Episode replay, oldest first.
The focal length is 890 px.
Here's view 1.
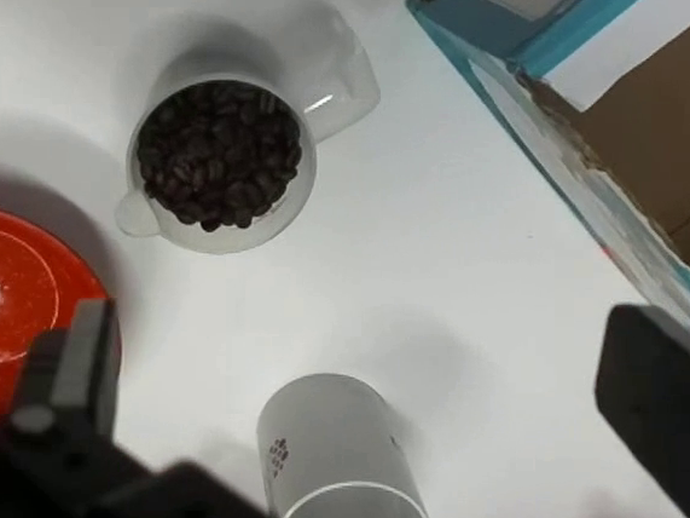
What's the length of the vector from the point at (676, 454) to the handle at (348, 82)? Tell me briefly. roughly 351 mm
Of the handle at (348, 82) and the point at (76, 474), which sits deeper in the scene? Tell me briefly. the handle at (348, 82)
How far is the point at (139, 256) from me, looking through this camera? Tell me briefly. 495 mm or so.
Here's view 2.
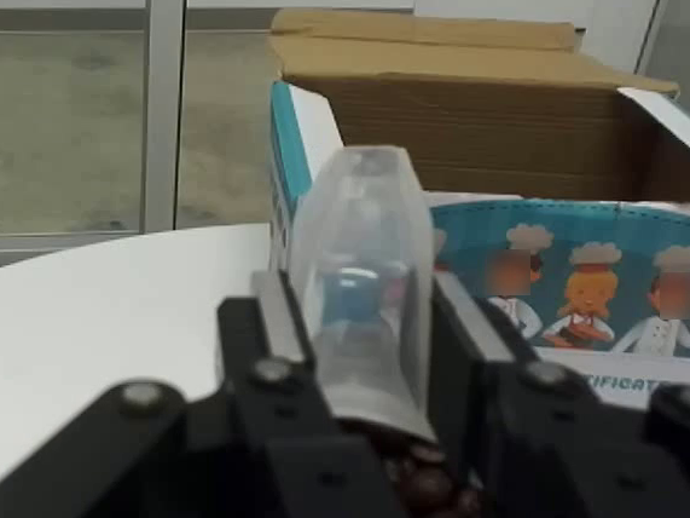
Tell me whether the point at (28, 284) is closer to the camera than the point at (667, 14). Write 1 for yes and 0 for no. 1
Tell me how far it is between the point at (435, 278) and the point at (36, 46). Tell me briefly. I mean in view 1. About 262 mm, straight-line.
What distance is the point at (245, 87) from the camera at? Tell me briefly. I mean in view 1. About 383 mm.
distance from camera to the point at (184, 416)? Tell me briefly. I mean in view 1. 551 mm, roughly.
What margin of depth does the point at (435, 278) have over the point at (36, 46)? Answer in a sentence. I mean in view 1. My estimate is 108 mm.
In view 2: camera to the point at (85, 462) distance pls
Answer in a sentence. I'd say 104 mm.
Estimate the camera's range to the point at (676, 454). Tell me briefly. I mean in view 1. About 147 mm.
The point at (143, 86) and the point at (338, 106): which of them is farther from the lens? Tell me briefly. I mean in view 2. Looks like the point at (143, 86).
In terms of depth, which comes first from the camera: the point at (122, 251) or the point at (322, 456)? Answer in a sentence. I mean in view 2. The point at (322, 456) is in front.
